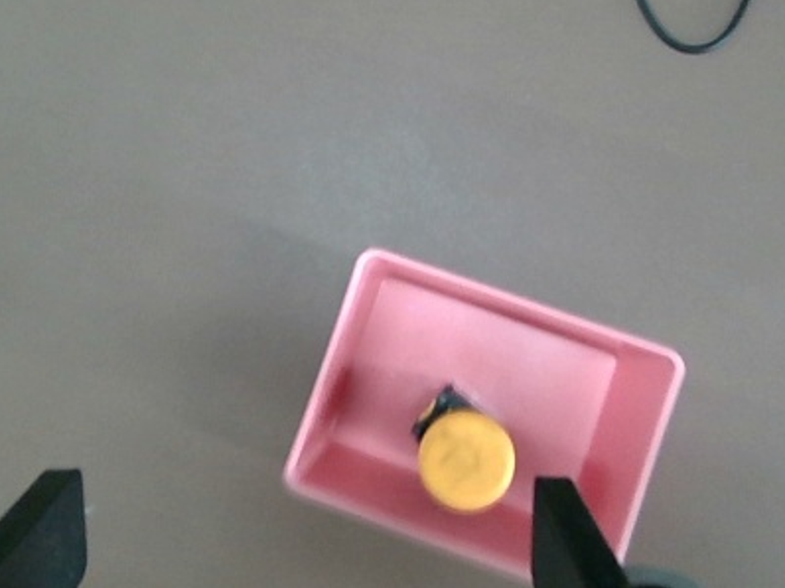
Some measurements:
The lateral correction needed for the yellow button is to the right.
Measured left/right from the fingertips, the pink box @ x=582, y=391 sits 124 mm right.
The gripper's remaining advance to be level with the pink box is 219 mm.
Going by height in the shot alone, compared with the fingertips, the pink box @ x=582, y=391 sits higher.
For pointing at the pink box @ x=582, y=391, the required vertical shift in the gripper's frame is down.
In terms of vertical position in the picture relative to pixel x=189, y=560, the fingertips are further up.
